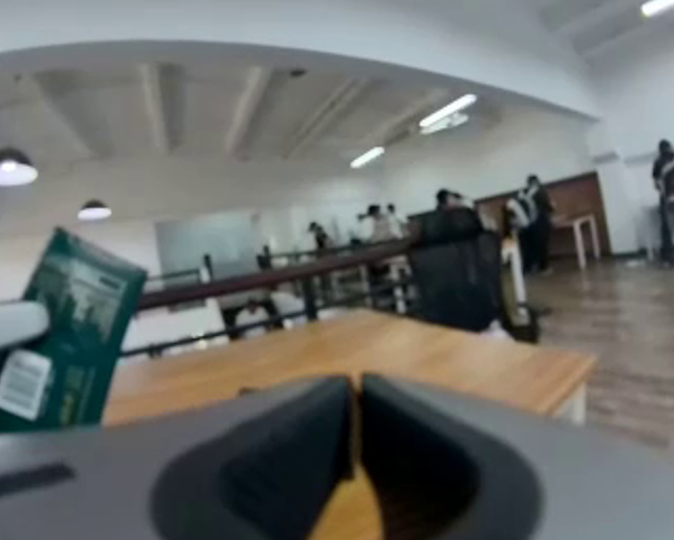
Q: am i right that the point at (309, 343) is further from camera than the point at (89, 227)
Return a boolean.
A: False
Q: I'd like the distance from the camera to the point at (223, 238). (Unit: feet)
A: 20.2 ft
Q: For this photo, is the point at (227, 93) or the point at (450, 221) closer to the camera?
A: The point at (450, 221)
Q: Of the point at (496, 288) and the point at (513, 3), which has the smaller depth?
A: The point at (496, 288)
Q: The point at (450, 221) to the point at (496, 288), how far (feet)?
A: 1.4 ft
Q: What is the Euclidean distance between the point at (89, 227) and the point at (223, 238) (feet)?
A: 8.9 ft
